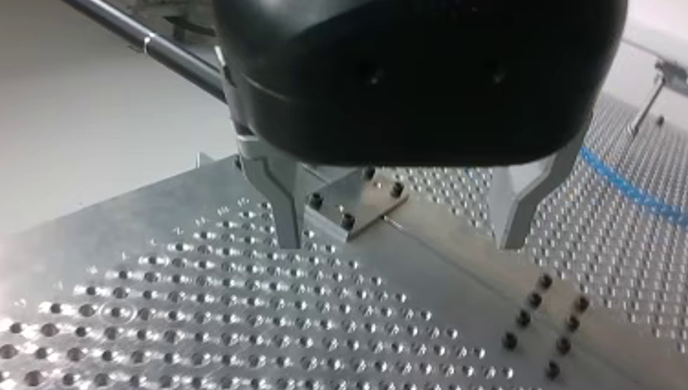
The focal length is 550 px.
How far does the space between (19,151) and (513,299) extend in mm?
1559

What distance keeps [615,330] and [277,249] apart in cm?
25.6

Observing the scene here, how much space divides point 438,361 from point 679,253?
352 mm

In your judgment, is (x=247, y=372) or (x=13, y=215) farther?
(x=13, y=215)

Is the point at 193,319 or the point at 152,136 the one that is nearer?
the point at 193,319

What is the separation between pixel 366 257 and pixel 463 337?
8.6cm

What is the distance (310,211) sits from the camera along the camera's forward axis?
1.357 ft

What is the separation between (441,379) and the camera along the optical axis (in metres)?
0.32

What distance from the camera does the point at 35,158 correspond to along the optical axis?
1568mm

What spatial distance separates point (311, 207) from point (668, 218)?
0.43 meters

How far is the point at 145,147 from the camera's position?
1.77m

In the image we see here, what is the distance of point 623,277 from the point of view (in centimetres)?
47.3

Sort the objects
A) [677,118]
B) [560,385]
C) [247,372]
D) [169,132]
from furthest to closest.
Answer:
[169,132], [677,118], [560,385], [247,372]

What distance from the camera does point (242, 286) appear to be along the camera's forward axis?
1.089 feet

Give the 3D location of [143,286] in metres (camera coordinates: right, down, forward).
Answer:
(-0.111, 0.051, 0.312)

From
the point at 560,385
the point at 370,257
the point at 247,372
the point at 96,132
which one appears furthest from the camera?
the point at 96,132

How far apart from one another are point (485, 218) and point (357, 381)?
237 mm

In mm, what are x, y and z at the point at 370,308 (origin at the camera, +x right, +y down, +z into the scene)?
(17, 72, 349)

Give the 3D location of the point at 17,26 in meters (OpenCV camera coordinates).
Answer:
(-1.228, -0.633, 2.145)

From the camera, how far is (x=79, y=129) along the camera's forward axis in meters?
1.74

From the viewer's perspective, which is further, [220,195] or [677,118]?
[677,118]

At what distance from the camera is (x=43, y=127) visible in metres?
1.69

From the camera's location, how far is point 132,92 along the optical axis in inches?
79.29
